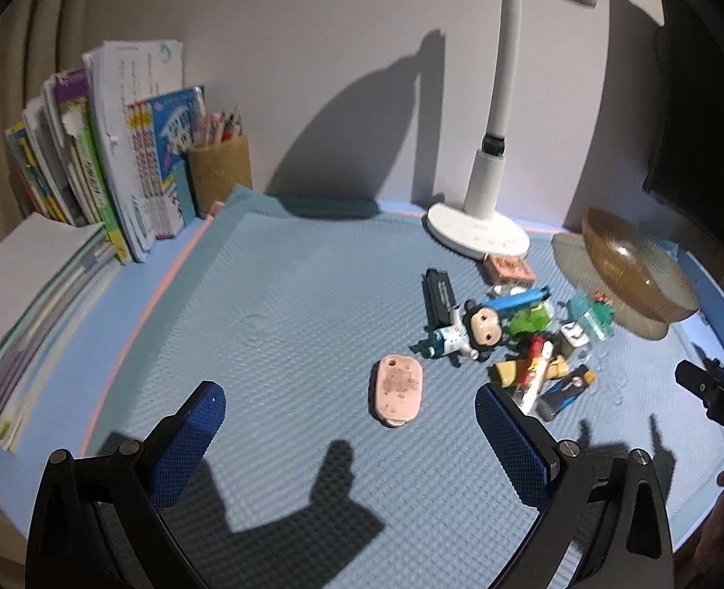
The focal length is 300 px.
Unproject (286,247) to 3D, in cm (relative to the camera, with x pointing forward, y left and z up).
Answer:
(34.4, 9.0, 5.6)

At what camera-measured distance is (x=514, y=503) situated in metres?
0.149

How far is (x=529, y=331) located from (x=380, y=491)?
190 millimetres

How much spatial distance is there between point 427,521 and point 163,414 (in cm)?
20.0

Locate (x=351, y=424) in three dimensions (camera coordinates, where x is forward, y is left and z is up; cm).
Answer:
(19.5, 0.7, -9.0)

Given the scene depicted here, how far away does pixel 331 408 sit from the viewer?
20.3cm

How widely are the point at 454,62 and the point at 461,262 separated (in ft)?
1.005

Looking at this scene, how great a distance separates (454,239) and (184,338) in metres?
0.323

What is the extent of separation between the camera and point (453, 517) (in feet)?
0.476

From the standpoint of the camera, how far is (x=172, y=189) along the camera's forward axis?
0.338 meters

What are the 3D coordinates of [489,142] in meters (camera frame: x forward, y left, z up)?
(0.355, -0.181, 0.213)

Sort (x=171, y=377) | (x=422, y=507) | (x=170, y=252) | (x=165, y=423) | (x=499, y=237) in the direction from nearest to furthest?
1. (x=165, y=423)
2. (x=422, y=507)
3. (x=171, y=377)
4. (x=170, y=252)
5. (x=499, y=237)

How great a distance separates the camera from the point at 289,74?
0.347m

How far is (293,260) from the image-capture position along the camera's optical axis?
0.326 metres

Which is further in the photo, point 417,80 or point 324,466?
point 417,80

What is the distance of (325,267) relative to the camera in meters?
0.322

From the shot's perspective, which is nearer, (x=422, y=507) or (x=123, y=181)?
(x=422, y=507)

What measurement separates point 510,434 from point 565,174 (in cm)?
54.9

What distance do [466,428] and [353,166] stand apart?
40.7cm

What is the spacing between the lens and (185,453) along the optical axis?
0.233 ft

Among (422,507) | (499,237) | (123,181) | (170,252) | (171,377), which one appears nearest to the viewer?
(422,507)

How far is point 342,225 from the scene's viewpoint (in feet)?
1.266

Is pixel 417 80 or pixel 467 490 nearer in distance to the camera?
pixel 467 490
